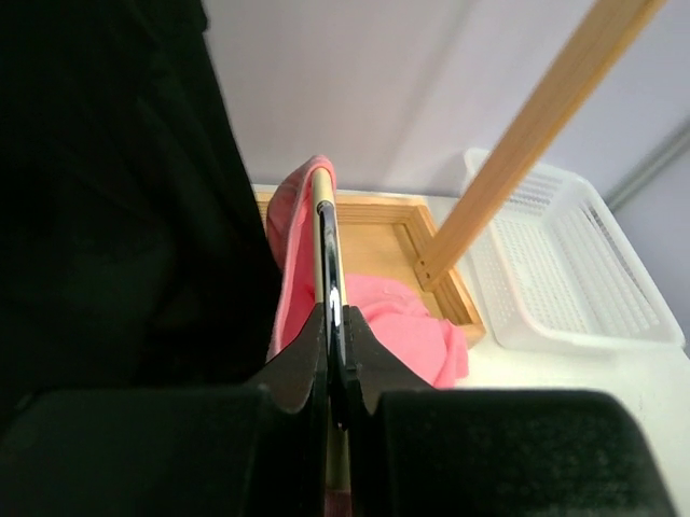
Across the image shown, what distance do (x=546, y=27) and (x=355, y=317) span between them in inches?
22.73

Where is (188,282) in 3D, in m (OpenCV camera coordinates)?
(-0.117, 0.015, 0.310)

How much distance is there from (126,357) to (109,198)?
8.9 cm

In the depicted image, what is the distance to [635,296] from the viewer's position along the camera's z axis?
0.631 meters

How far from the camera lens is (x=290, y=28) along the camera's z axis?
0.466m

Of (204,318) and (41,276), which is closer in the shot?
(41,276)

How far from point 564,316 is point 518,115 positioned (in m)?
0.368

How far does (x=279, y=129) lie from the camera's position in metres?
0.573

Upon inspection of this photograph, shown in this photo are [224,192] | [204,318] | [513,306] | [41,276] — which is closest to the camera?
[41,276]

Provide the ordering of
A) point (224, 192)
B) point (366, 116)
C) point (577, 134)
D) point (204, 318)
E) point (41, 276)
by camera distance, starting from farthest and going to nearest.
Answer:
1. point (577, 134)
2. point (366, 116)
3. point (224, 192)
4. point (204, 318)
5. point (41, 276)

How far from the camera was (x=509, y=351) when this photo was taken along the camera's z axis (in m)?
0.587

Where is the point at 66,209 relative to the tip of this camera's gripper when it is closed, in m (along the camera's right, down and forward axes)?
(-0.127, -0.044, 0.043)

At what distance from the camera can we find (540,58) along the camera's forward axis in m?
0.574

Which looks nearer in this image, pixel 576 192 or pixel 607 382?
pixel 607 382

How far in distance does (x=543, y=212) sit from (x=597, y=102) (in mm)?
204

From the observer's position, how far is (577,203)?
0.745m

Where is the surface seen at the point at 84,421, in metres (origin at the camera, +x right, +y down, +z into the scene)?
(-0.020, 0.012, 0.032)

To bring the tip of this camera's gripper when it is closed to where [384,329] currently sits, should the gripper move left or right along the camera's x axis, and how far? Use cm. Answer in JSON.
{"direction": "right", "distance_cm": 4.0}

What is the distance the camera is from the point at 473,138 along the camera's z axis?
0.670m

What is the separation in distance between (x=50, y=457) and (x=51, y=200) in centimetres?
19.4

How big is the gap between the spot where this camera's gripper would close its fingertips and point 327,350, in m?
0.047

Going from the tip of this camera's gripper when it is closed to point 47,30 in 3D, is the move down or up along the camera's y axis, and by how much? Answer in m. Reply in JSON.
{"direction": "up", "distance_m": 0.131}

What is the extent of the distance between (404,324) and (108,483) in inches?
16.56

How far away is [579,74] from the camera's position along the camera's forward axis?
0.366 metres

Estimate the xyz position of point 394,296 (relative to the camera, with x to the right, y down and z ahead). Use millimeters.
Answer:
(54, 39, 479)

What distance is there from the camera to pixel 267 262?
16.05 inches

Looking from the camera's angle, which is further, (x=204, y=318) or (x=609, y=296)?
(x=609, y=296)
